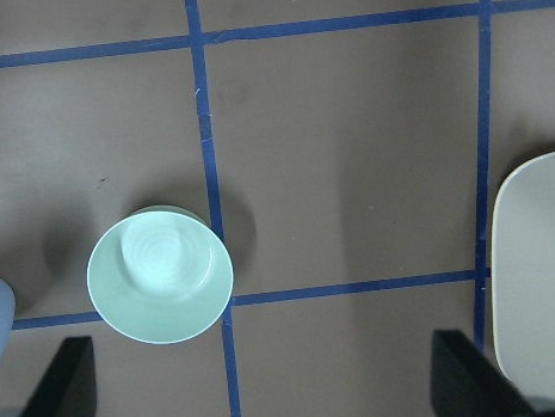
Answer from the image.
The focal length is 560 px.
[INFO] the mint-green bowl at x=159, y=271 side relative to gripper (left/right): Left
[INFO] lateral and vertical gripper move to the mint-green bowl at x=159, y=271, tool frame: Left 2.6 in and down 3.6 in
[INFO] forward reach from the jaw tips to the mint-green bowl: 12.9 in
